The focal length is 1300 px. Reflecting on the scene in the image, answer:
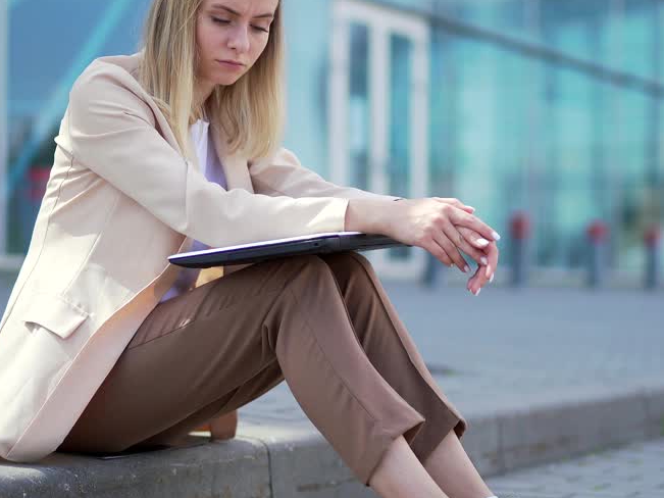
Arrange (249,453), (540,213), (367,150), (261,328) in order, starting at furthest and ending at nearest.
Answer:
(540,213) > (367,150) > (249,453) > (261,328)

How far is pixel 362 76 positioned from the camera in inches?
675

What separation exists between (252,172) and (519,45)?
58.4 feet

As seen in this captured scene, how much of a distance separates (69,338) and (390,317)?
26.9 inches

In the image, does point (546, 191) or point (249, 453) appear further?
point (546, 191)

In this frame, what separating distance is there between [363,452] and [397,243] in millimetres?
435

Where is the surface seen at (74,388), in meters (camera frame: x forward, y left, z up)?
(2.70, 0.53, -0.29)

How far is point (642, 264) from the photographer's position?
2365cm

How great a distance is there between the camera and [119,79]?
2874 millimetres

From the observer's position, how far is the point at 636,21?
23.5 meters

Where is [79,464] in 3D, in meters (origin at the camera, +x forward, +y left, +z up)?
(2.82, 0.55, -0.47)

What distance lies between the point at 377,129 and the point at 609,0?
7124 mm

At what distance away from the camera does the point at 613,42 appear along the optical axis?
2286cm

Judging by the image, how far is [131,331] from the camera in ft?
9.13

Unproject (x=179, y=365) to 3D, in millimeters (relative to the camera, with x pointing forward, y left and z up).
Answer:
(2777, 328, -250)

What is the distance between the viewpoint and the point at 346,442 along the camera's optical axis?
2.59m

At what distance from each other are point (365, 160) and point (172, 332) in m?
14.5

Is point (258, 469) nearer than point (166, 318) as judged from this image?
No

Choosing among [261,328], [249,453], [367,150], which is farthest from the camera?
[367,150]

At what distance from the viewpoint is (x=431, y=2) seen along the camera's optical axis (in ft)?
60.3

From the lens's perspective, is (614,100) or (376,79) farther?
(614,100)

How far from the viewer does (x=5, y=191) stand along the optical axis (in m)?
12.6

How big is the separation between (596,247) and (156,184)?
57.4ft
